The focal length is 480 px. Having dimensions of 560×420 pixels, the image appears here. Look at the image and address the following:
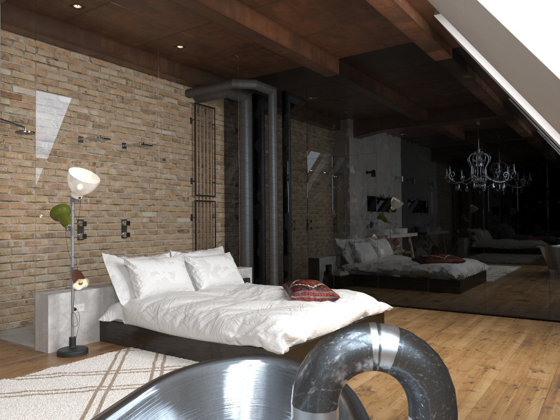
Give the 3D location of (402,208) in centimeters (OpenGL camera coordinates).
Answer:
(157, 2, -621)

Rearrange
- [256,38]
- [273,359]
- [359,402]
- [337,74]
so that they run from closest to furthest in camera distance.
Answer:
[359,402], [273,359], [256,38], [337,74]

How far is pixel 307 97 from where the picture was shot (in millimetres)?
7044

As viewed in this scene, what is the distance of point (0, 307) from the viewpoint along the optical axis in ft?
16.5

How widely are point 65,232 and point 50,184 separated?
0.46 metres

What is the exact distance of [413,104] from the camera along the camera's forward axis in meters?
6.15

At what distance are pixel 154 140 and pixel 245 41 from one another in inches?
70.3

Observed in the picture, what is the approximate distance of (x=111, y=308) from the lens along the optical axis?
4.45 metres

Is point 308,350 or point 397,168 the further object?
point 397,168

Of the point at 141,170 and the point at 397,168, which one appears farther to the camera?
the point at 397,168

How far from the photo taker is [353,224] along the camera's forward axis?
6602 mm

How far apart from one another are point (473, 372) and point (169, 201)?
3596 millimetres

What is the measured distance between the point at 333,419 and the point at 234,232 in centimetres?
557

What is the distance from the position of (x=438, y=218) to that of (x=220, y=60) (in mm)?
3427

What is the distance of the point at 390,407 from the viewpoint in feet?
9.39

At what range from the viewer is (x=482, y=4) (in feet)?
2.88

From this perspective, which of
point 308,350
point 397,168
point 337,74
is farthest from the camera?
point 337,74

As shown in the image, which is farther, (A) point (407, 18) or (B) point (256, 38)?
(B) point (256, 38)

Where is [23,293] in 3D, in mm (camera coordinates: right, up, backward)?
(-2755, -897, -5214)

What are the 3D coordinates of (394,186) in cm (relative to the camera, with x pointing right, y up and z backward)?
(148, 31, -628)

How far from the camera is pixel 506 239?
551cm

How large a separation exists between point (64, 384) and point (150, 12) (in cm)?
383

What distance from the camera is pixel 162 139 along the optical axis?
549 centimetres
